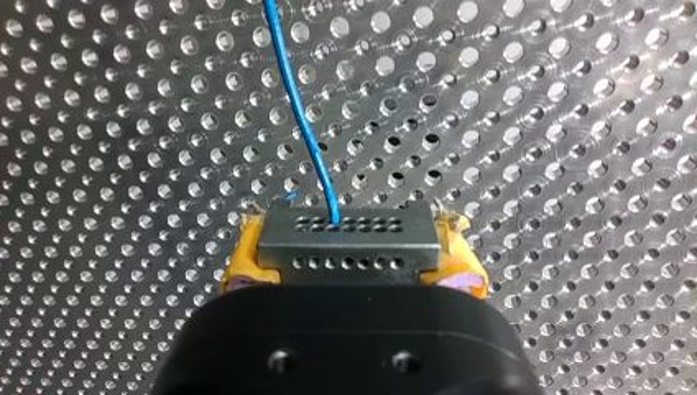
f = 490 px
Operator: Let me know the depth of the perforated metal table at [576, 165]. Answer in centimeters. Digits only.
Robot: 24.8
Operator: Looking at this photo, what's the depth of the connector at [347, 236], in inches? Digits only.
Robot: 4.7
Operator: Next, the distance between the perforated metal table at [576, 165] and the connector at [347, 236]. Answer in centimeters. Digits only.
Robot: 17.3
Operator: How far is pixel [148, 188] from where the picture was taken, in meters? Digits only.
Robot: 0.298
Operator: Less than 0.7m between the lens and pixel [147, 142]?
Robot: yes
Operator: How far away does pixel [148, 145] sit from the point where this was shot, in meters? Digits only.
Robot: 0.286
